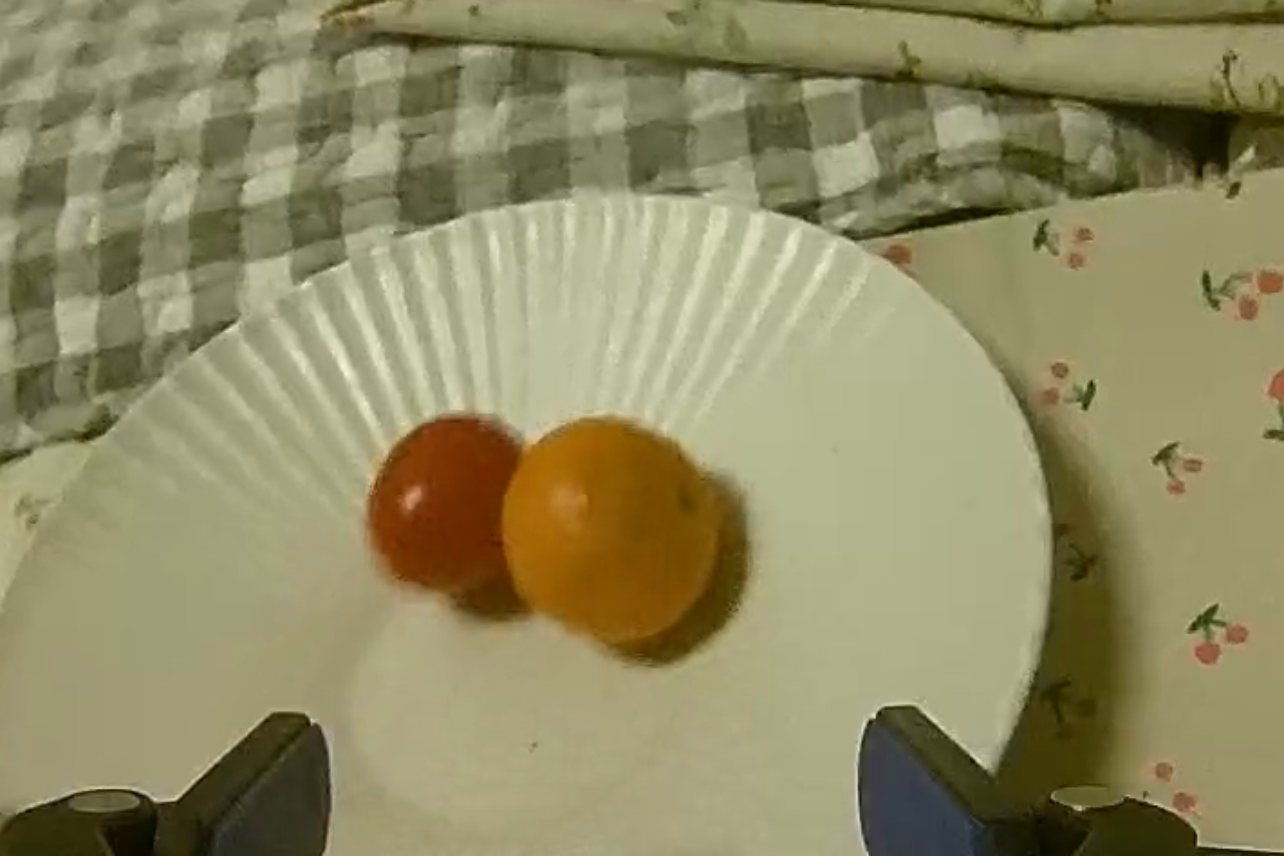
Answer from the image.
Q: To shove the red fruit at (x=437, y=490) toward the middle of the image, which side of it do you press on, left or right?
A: left
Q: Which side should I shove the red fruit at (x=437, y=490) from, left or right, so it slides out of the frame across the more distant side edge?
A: left
